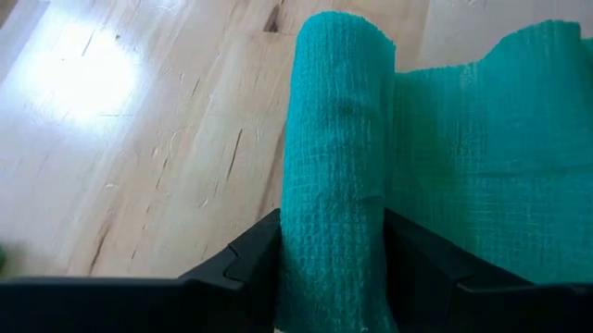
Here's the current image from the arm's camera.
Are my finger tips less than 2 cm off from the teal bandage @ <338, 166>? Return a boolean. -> False
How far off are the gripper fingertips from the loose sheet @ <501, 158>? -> 0.066 m
